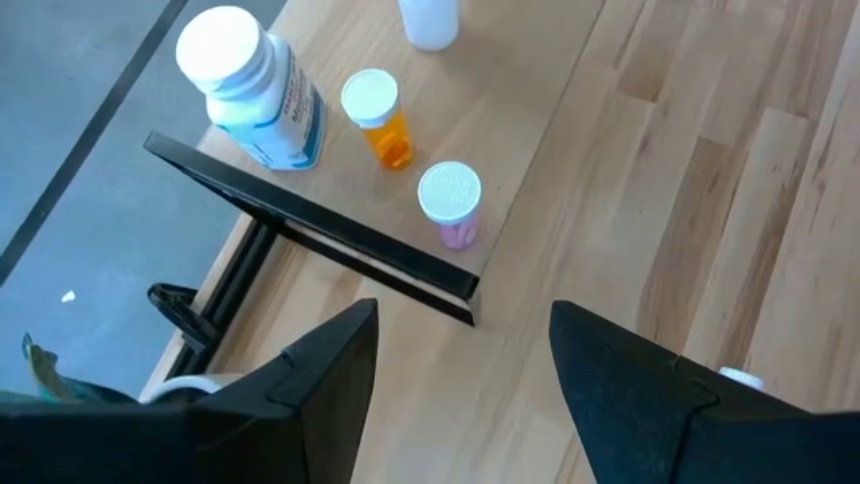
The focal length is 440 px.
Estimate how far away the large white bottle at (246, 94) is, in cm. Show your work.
Real size ≈ 4.8 cm
Endpoints: (210, 117), (296, 65)
Size in pixels = √((296 − 210)² + (117 − 65)²) = 100 px
Distance from the camera = focal length × real size ÷ size in pixels = 440 × 4.8 ÷ 100 = 21.1 cm
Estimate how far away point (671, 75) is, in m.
0.408
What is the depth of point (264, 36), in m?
0.189
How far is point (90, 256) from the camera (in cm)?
138.8
